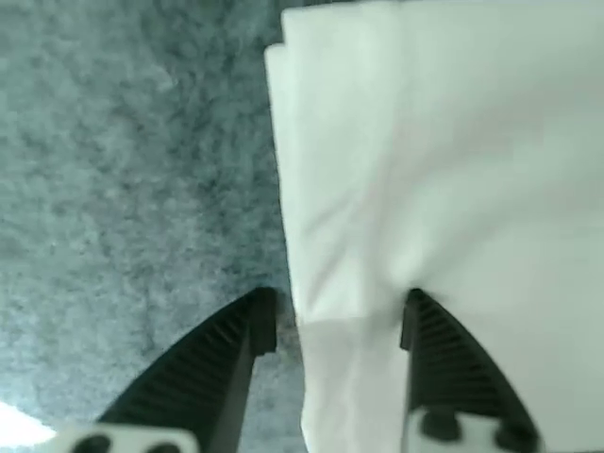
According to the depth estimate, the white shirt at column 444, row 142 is 94 millimeters from the camera.
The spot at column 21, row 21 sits 75 millimeters from the camera.
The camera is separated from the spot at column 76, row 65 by 80 millimeters.
